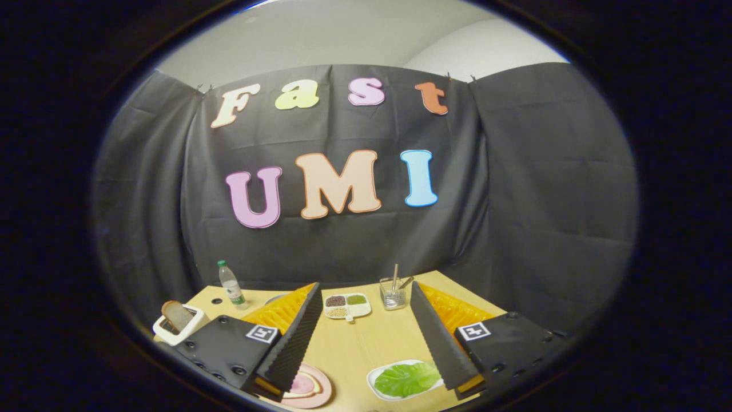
Input: Find the distance between the surface at x=470, y=161 and the camera. In cm, please.
Output: 80.2
Input: Find which of the surface at x=500, y=272 and the surface at x=341, y=340 lies farther from the camera.
Output: surface at x=500, y=272
Input: Now find how far the surface at x=305, y=170 is from the surface at x=241, y=216. In cm, please.
Output: 37.7
Input: does the surface at x=305, y=170 sit further than 100 cm away from the lens
Output: No
